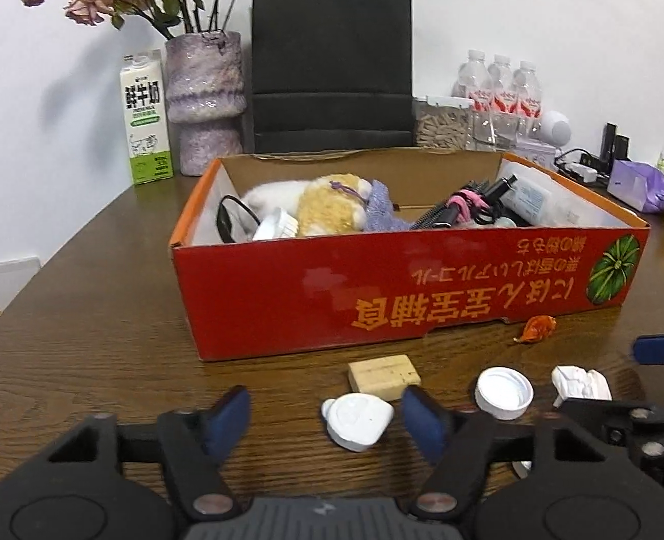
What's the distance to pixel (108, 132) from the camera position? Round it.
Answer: Roughly 62 cm.
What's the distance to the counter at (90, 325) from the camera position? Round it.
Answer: Roughly 23 cm.
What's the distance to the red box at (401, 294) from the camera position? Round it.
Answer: Roughly 20 cm.
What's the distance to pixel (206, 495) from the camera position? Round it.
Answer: Roughly 6 cm.
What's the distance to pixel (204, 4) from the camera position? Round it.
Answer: Roughly 47 cm.
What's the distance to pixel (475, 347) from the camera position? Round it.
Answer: Roughly 21 cm.
